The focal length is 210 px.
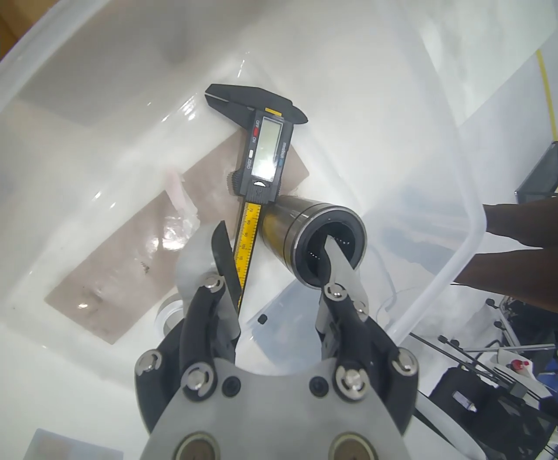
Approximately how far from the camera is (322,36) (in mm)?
156

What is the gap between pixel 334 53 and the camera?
0.162 metres

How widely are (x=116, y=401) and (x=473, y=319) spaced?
247.2cm

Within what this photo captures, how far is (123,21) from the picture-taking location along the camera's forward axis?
0.116 m

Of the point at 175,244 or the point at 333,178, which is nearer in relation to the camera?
the point at 175,244

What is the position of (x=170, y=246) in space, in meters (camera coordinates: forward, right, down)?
(0.159, -0.080, 0.006)

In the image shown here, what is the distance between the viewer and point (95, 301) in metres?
0.151

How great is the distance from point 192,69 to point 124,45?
42 mm

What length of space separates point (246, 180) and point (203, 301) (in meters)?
0.092

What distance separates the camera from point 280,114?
144 mm

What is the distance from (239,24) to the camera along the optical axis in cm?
13.7

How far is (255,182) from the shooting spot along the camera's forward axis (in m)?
0.150

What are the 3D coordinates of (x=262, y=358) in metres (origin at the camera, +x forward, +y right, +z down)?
(0.214, -0.013, 0.124)

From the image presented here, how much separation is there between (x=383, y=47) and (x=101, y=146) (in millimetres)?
241

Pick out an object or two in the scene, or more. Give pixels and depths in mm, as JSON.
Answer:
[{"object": "steel linear bearing", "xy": [300, 223], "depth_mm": 119}, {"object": "digital caliper", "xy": [263, 153], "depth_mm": 145}]

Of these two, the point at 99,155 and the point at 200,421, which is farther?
the point at 99,155

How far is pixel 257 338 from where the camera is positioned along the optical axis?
206 mm

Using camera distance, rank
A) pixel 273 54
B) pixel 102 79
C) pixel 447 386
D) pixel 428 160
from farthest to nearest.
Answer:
pixel 447 386 > pixel 428 160 > pixel 273 54 > pixel 102 79
